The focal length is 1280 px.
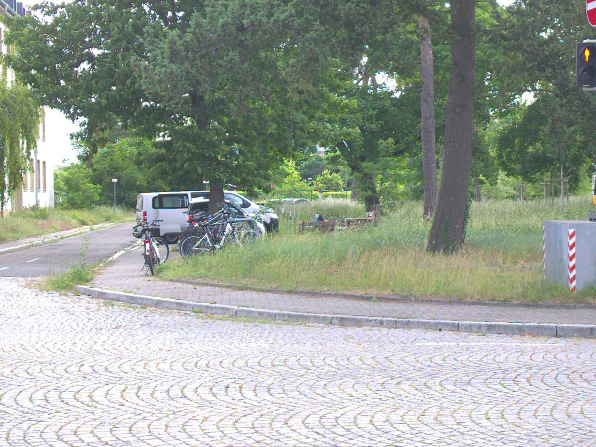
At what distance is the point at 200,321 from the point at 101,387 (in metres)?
6.19

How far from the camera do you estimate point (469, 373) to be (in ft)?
34.9

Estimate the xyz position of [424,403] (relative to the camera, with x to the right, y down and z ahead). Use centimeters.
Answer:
(91, 129, 921)

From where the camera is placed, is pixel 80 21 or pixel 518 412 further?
pixel 80 21

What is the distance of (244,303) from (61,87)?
18444 mm

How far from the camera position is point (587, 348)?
42.8ft

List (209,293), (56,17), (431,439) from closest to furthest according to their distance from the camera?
(431,439)
(209,293)
(56,17)

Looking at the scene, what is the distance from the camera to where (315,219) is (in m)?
50.5

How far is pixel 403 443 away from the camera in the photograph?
7866 mm

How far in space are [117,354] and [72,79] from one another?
26361 millimetres

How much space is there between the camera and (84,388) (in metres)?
10.2

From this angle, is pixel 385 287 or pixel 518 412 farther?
pixel 385 287

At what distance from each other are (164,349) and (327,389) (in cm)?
328

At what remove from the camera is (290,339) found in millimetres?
13753

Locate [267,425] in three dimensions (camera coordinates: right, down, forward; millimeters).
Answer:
(-200, 1329, 8441)

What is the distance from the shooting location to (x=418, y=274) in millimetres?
18507

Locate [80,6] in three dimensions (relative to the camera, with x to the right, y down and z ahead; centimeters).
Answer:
(-636, -631, 3731)

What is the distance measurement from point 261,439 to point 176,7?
2725 centimetres

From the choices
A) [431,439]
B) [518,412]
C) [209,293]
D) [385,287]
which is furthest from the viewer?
[209,293]

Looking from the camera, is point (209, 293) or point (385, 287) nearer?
point (385, 287)

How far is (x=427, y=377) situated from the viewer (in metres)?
10.4

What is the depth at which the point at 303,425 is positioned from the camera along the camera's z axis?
839 cm

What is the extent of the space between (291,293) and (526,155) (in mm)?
50598
